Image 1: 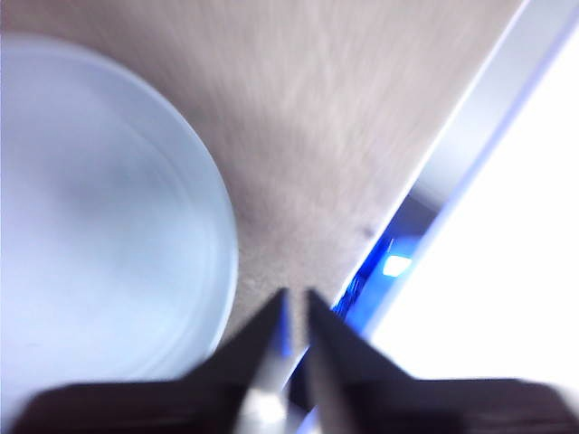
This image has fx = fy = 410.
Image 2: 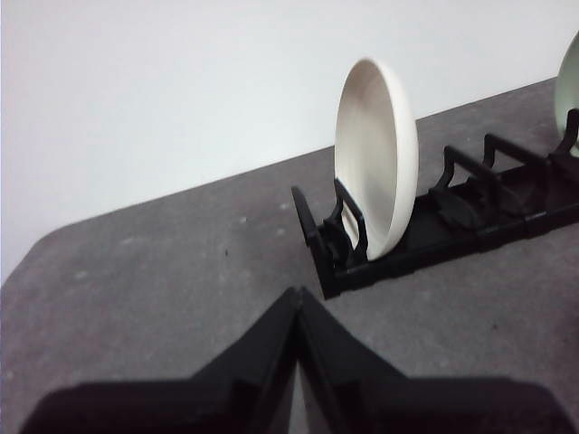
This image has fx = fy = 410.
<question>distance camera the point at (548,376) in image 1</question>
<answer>23.6 cm</answer>
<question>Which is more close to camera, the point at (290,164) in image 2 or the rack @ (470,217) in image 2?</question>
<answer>the rack @ (470,217) in image 2</answer>
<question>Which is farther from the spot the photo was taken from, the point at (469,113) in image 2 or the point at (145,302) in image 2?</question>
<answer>the point at (469,113) in image 2</answer>
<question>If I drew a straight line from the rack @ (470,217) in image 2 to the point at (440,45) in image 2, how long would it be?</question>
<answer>43.9 cm</answer>
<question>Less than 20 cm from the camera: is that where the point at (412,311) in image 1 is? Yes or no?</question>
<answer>no</answer>
